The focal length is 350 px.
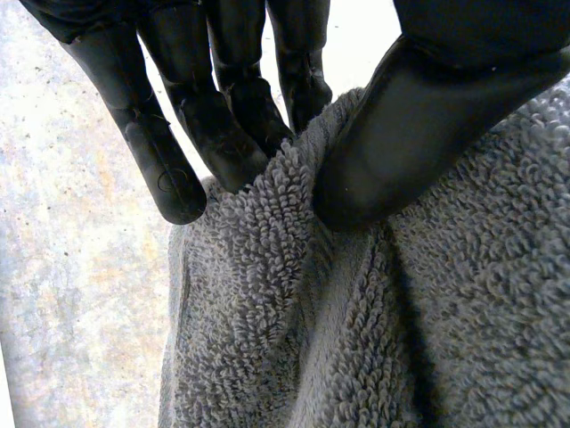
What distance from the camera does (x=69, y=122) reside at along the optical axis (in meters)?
0.680

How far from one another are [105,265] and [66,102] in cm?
33.1

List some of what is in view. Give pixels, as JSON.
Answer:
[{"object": "towel", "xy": [356, 320]}]

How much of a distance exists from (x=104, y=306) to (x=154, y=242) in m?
0.143

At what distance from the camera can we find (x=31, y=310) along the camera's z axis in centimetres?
61.0

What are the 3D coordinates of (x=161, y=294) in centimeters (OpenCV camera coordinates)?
(-23.1, 14.5, 65.0)

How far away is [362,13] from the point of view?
70.3 cm

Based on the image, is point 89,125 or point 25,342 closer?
point 25,342

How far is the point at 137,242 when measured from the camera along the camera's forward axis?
66.1 centimetres

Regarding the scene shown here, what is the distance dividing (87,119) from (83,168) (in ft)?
0.331

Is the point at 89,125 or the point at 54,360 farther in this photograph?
the point at 89,125

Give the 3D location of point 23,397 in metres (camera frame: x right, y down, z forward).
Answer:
(-0.440, 0.303, 0.583)

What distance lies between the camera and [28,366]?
0.592m

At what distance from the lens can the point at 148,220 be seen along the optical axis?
672 millimetres

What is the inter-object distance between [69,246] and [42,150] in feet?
0.645

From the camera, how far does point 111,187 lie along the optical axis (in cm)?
67.3

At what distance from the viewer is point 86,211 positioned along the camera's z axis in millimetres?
657
